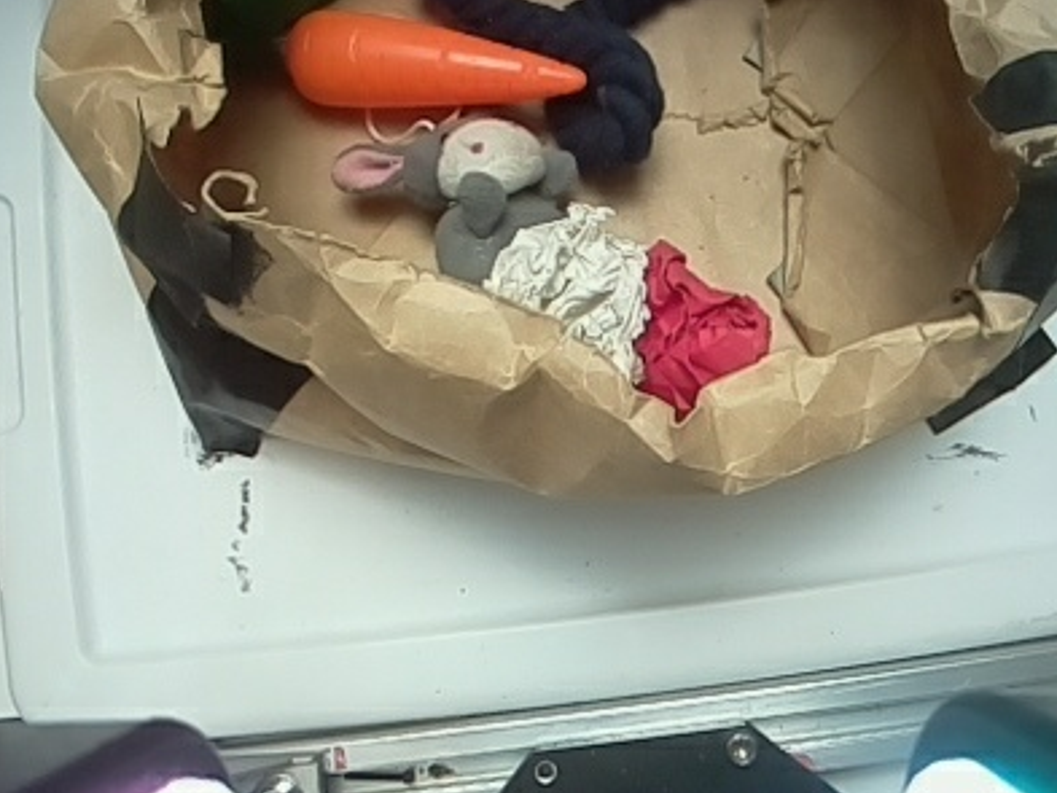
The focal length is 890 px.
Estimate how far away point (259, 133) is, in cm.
29.5
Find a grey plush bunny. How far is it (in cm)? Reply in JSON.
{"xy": [482, 173], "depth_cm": 24.6}
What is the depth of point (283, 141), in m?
0.294
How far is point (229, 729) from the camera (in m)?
0.285
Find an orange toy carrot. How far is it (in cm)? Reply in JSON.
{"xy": [350, 60], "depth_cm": 27.3}
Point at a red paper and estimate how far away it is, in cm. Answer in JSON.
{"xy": [703, 334], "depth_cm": 25.0}
